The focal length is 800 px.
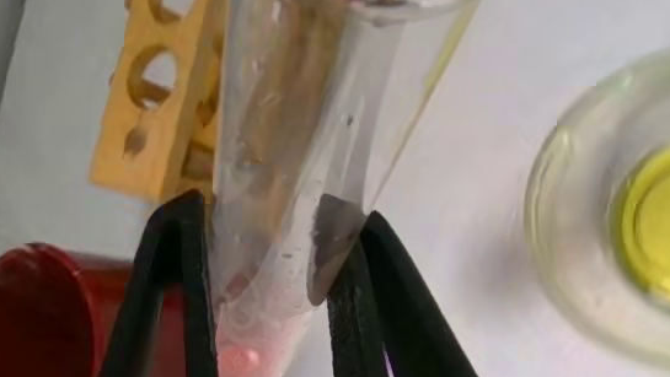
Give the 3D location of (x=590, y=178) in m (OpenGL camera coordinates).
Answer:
(0.084, 0.003, -0.287)

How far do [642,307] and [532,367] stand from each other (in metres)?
0.040

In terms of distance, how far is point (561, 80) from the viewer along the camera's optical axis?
299mm

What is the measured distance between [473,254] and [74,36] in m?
0.255

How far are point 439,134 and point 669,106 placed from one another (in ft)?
0.253

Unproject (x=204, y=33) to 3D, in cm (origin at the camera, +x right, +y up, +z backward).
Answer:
(-4.5, 5.2, -26.9)

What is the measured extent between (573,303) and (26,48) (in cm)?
32.9

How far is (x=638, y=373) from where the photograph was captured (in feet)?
0.889

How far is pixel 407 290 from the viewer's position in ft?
0.357

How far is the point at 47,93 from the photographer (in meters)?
0.432

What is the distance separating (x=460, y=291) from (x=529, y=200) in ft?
0.134

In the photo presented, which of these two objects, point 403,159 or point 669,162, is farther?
point 403,159

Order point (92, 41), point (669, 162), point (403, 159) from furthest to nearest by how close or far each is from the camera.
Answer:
point (92, 41), point (403, 159), point (669, 162)

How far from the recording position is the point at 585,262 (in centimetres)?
28.4

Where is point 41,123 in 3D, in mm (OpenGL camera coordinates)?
(-166, 38, -431)

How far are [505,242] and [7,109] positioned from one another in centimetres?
30.1

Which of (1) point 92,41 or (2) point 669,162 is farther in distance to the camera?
(1) point 92,41

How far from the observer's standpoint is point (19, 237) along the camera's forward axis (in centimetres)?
42.9

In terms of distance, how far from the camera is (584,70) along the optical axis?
296 millimetres

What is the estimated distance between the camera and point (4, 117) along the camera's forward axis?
448 millimetres

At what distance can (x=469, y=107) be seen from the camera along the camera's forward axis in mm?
313

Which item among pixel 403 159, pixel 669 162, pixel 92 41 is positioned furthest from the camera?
pixel 92 41
